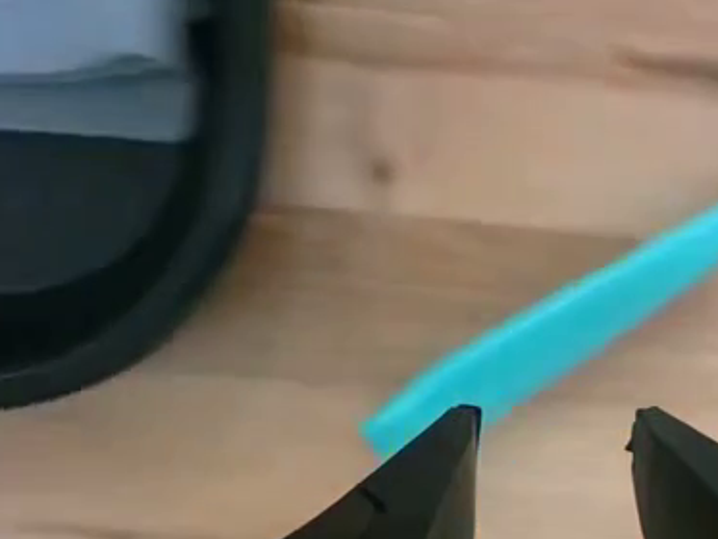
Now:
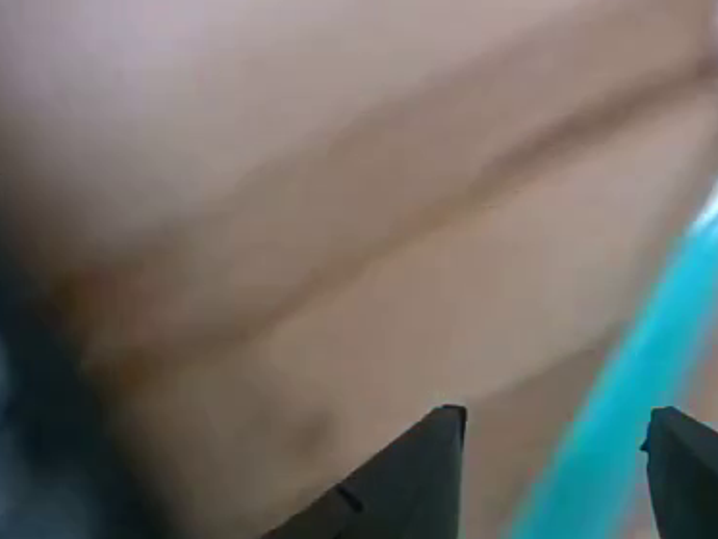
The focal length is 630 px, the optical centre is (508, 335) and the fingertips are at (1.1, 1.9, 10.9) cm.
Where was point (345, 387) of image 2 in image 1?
[428, 152]
